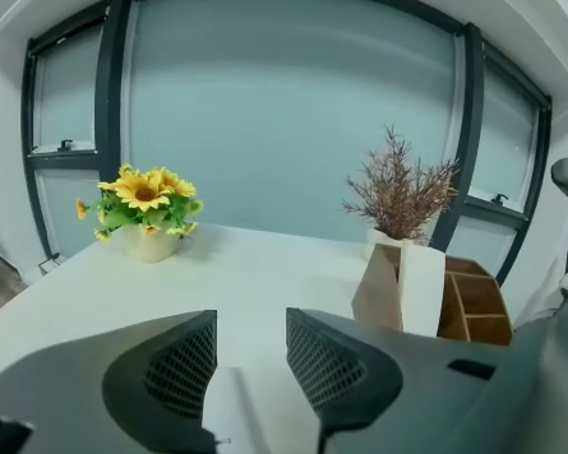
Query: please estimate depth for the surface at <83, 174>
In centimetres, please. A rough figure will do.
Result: 70 cm
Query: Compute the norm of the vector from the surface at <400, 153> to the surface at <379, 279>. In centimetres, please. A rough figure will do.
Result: 26 cm
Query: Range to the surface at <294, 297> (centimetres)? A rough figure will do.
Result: 31 cm
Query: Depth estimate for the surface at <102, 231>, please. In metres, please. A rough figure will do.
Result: 0.25 m
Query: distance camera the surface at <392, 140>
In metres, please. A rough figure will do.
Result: 0.34 m
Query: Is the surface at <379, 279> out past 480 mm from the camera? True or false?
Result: false
